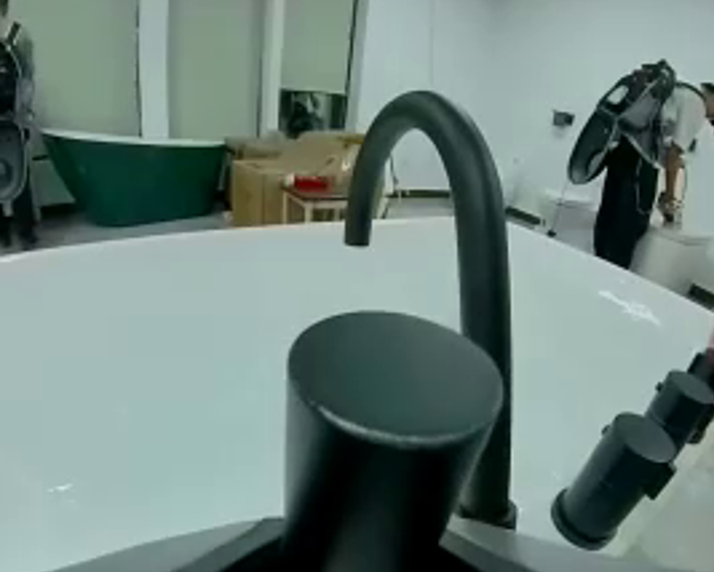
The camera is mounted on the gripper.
Depth of the tub located at column 137, row 183 from the viewer?
238 centimeters

If you stretched a string from the point at column 578, row 116 straight to the tub located at column 137, row 183, how long would it be?
352 centimeters

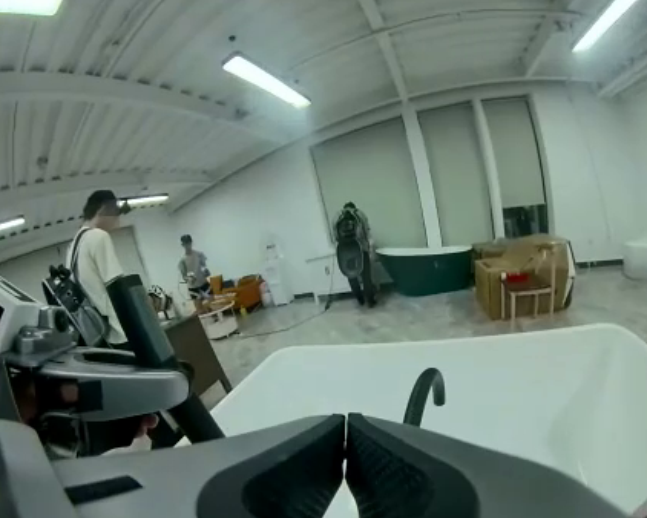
Depth of the spout located at column 422, row 391 from the viewer?
26 centimeters

If you stretched a string from the point at column 357, row 291 straight to the point at column 220, row 333, how long would it be?
210 centimeters

